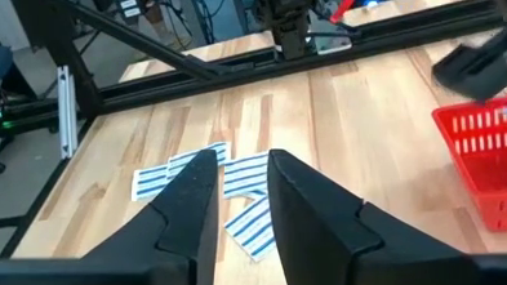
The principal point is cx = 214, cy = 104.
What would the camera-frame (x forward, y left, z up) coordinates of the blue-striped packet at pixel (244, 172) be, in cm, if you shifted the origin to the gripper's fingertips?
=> [38.9, -3.0, -6.7]
